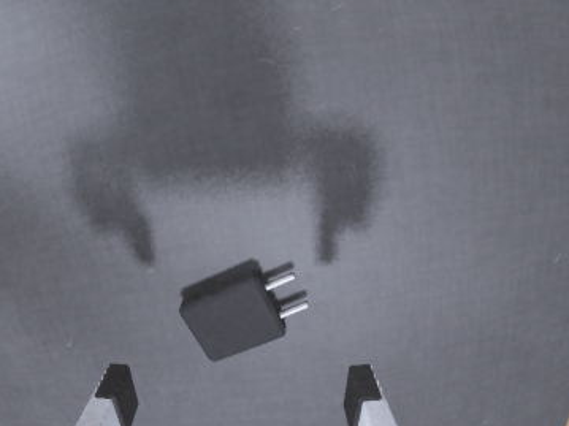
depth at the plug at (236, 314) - 20.1 centimeters
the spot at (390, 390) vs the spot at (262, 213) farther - The spot at (390, 390)
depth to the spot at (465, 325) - 23.0 centimeters
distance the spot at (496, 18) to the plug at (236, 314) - 21.8 centimeters
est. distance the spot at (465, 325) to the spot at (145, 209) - 20.8 centimeters
